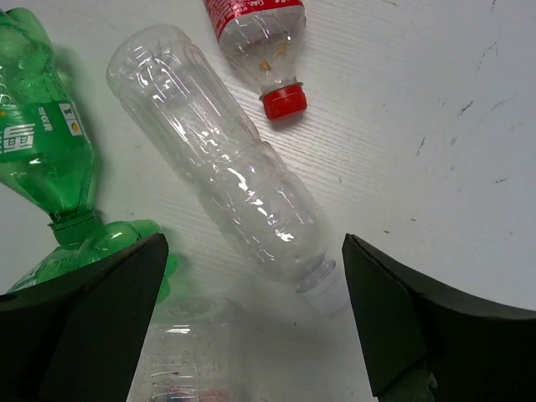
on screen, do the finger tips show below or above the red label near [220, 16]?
The finger tips appear below the red label near [220, 16] in the photo.
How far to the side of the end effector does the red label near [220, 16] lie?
2.5 cm left.
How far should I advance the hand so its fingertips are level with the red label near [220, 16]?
About 14.2 cm along the axis.
